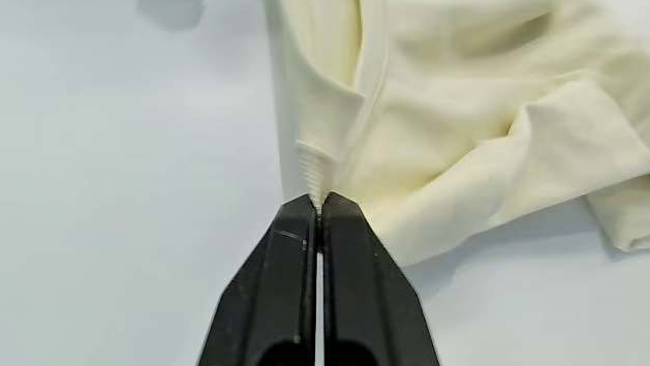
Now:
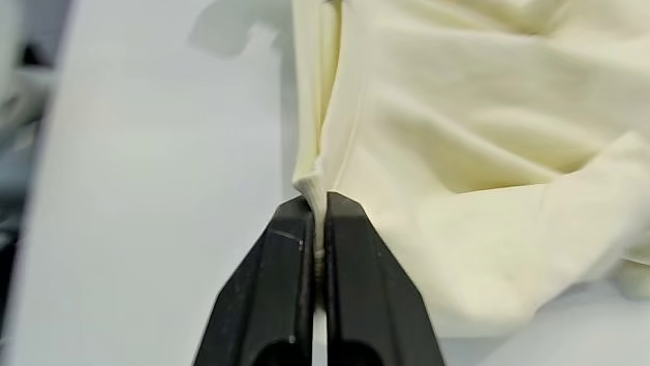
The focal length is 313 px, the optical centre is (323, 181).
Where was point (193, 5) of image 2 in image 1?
out of view
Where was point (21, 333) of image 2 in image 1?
out of view
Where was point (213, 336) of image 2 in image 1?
on the gripper
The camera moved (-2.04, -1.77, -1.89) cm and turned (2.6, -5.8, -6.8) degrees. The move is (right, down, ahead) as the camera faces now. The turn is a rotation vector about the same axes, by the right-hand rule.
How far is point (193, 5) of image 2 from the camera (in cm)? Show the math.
In image 1: out of view, so can't triangulate
Depth ≈ 24.8 cm
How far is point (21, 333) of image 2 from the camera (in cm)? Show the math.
In image 1: out of view, so can't triangulate
Depth ≈ 15.4 cm
